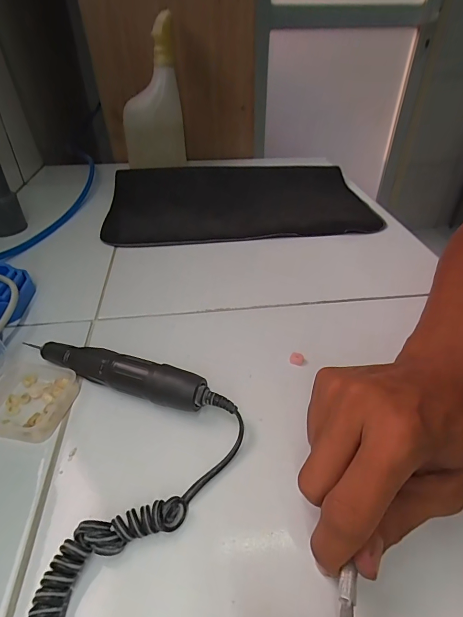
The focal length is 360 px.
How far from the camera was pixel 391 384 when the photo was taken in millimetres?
201

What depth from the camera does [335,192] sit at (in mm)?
579

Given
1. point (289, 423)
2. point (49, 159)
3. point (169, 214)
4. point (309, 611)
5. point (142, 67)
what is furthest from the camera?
point (49, 159)

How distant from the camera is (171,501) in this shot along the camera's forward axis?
206 mm

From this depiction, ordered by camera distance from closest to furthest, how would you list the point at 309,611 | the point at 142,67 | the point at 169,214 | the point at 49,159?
the point at 309,611
the point at 169,214
the point at 142,67
the point at 49,159

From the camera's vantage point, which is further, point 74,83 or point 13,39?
point 74,83

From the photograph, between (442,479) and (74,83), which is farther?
(74,83)

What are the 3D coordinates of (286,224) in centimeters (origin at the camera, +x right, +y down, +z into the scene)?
(7.4, -11.4, 48.7)

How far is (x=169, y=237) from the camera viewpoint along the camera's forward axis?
476mm

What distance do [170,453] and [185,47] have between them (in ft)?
2.057

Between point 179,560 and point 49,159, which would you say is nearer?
point 179,560

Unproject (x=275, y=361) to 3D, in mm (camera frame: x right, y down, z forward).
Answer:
(38, 46, 310)

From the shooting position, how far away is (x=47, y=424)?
252 millimetres

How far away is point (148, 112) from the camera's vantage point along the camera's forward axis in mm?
565

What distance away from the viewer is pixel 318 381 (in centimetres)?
24.4

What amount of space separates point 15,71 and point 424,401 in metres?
0.736

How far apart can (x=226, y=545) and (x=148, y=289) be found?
334 millimetres

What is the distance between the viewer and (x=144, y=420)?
0.862ft

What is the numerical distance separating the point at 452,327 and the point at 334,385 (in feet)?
0.364

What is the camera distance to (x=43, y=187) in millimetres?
659

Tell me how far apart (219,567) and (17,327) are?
27.3cm

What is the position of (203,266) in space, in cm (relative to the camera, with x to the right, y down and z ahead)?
(-3.8, -5.6, 48.5)

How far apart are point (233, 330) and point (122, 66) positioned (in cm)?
52.1
